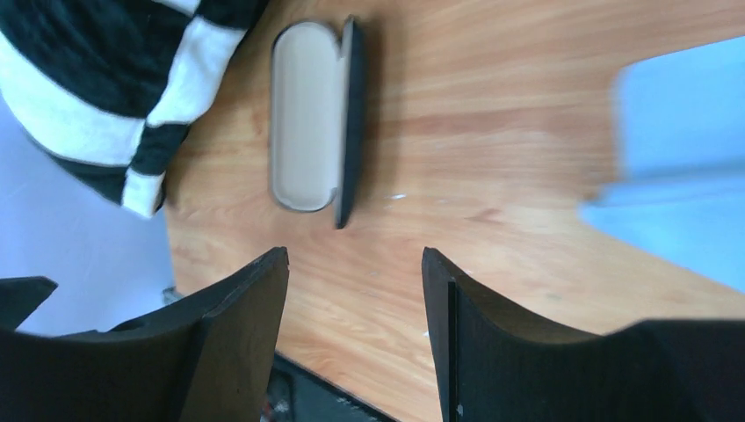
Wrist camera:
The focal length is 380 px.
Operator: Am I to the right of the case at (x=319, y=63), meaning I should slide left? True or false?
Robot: True.
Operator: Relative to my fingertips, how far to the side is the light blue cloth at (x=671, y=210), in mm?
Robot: Roughly 159 millimeters to the right.
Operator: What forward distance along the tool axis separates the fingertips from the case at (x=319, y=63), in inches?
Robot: 8.7 inches or so.
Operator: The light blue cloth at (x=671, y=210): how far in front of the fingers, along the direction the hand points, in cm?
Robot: Estimated 4.1 centimeters.
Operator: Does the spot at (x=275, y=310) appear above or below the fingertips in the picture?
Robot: The spot at (x=275, y=310) appears below the fingertips in the picture.
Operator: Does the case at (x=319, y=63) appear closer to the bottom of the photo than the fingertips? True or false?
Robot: False.
